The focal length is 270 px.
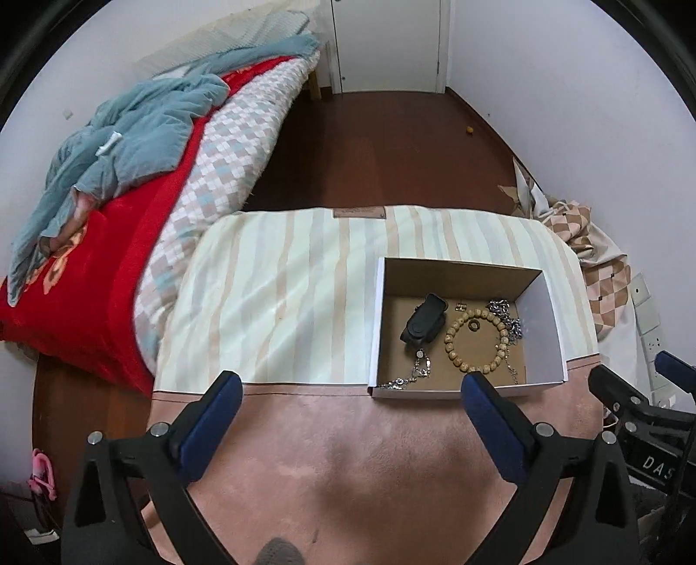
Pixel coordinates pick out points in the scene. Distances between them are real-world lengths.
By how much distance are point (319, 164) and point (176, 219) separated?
0.972 metres

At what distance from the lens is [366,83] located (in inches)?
65.65

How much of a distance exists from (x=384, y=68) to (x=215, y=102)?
1.695 metres

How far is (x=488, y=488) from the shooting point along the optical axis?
0.191 metres

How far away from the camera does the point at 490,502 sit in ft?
0.599

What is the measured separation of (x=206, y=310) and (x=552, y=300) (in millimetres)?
398

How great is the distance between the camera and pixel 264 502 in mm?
201

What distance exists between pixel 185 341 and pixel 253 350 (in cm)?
10.3

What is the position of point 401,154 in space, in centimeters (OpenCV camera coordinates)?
(26.2, -71.1, 119.9)

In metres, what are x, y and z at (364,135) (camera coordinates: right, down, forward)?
(0.084, -0.899, 1.312)

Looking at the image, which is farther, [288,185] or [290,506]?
[288,185]

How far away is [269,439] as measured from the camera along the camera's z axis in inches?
9.24

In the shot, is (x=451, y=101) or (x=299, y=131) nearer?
(x=299, y=131)

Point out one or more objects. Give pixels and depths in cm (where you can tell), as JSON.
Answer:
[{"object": "black wristband", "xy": [423, 324], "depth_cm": 22.9}, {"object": "wooden bead bracelet", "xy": [476, 339]}, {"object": "bed", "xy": [131, 195], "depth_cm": 40.4}, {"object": "thin silver chain", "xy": [408, 377]}, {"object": "cloth-covered table", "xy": [282, 295], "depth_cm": 31.0}, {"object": "open cardboard box", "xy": [543, 304], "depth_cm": 22.5}]

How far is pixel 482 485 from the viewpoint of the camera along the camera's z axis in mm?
194

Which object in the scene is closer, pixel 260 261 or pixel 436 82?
pixel 260 261

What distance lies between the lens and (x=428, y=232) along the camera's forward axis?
1.127ft

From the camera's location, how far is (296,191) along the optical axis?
43.11 inches
